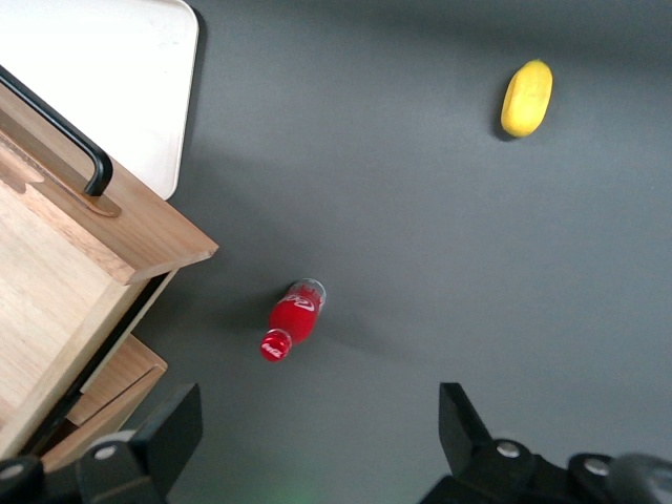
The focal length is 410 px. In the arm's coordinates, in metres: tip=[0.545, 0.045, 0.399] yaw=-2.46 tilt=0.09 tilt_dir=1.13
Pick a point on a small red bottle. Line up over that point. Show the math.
Small red bottle: pixel (292, 320)
Spot straight below the gripper: (359, 241)
Offset right in the image ≈ -0.069 m
Offset up in the image ≈ -0.069 m
Image right, in the arm's axes = (cos(yaw), sin(yaw)) = (cos(-2.46), sin(-2.46)) = (-0.777, -0.630)
Image up, in the arm's axes = (-sin(yaw), cos(yaw)) = (0.630, -0.777)
Move = offset right × image right + offset up × image up = -0.069 × (-0.777, -0.630) + (-0.069) × (0.630, -0.777) = (0.010, 0.097) m
Target = tip + move = (0.545, 0.045) + (0.010, 0.097) = (0.555, 0.142) m
Length of the move = √(0.010² + 0.097²) = 0.098 m
Lined up before the move (within 0.02 m)? 0.098 ≥ 0.02, so no
